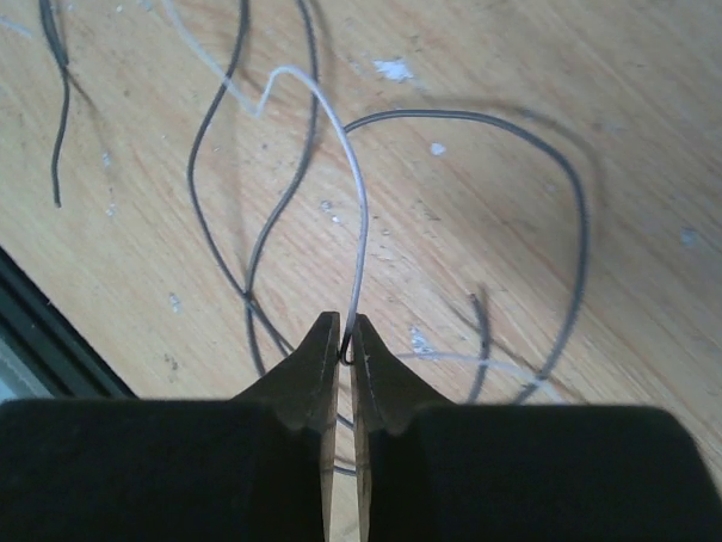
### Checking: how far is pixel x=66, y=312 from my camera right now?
0.298m

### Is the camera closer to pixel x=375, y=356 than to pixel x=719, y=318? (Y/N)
Y

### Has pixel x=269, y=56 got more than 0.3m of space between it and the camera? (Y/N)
N

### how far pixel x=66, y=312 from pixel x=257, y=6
0.225m

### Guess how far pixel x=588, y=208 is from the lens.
0.169m

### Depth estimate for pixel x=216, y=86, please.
0.213m

